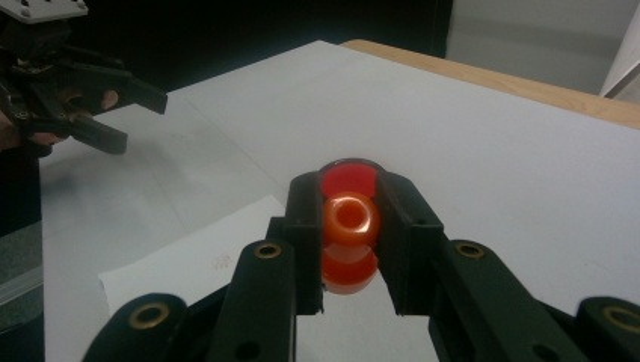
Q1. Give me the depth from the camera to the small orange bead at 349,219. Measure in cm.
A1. Maybe 9.7 cm.

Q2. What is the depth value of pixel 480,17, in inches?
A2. It's about 61.0 in away.

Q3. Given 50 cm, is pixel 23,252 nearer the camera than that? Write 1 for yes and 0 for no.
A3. 0

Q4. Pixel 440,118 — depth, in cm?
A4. Somewhere near 37.4 cm.

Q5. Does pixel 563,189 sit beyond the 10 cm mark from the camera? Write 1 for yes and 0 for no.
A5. 1

